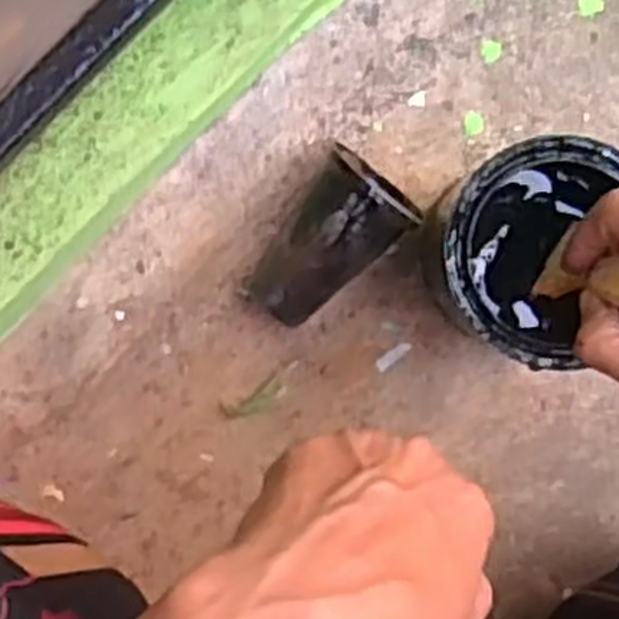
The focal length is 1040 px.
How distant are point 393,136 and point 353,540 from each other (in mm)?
344

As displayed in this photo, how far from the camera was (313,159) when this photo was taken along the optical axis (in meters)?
0.57

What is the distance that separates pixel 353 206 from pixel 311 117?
0.07m

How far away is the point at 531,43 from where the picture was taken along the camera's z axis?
57.1 cm

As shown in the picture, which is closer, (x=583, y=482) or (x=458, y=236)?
(x=458, y=236)

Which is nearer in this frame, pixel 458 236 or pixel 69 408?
pixel 458 236

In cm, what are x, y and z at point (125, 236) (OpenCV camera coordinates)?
(-10.1, -4.0, 57.1)

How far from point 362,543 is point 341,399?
0.31 m

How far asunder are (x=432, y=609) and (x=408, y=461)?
4.6 cm

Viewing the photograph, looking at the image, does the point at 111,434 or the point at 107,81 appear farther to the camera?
the point at 111,434

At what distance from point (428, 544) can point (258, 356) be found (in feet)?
0.99

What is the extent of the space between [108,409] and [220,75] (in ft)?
0.65

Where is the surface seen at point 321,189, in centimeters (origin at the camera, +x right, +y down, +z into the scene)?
(0.6, -6.2, 53.0)

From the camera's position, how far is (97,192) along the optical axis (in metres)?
0.53

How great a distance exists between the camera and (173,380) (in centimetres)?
58.5

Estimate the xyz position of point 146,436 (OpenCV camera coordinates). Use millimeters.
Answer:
(-91, 70, 587)

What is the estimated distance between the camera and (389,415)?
0.58m

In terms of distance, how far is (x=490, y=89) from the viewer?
1.883 feet

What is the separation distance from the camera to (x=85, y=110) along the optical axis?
52.3 centimetres

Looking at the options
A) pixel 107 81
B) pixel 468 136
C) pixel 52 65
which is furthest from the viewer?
pixel 468 136

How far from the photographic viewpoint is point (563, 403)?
0.58 metres

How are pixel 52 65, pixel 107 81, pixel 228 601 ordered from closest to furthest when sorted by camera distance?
1. pixel 228 601
2. pixel 52 65
3. pixel 107 81

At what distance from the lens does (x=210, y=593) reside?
248mm
